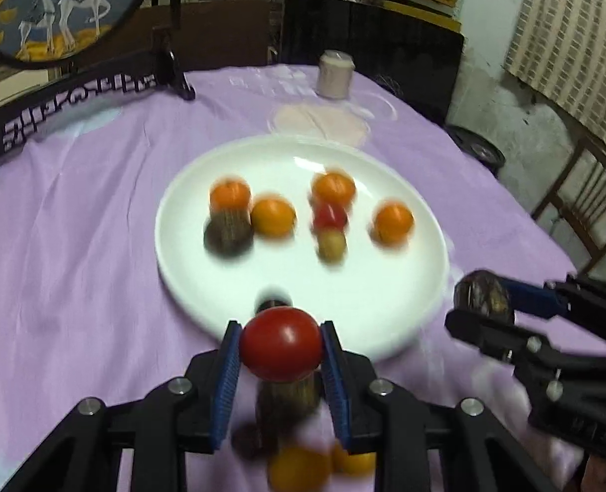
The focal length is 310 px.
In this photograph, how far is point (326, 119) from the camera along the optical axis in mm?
461

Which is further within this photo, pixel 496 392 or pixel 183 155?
pixel 183 155

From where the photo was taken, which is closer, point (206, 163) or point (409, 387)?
point (409, 387)

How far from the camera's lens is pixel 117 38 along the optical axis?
0.773m

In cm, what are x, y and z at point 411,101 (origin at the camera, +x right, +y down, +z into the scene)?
(54.9, -71.3, 133.8)

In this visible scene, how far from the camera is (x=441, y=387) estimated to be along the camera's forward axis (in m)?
0.205

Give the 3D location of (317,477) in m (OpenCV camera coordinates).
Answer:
(0.011, 0.127, 0.134)

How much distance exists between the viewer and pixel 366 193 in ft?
1.071

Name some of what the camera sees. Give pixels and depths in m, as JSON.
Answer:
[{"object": "glossy round red tomato", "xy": [281, 343], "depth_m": 0.102}]

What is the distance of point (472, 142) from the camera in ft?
4.242

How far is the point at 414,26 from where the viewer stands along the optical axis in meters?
1.060

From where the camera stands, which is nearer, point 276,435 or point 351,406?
point 351,406

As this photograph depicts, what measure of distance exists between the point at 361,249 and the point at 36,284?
0.990 ft

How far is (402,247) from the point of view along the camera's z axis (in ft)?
0.935

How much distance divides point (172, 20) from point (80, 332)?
515 mm

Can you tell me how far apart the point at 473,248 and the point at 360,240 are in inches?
5.63

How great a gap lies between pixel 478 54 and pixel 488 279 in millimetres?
1718

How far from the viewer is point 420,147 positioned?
447 mm
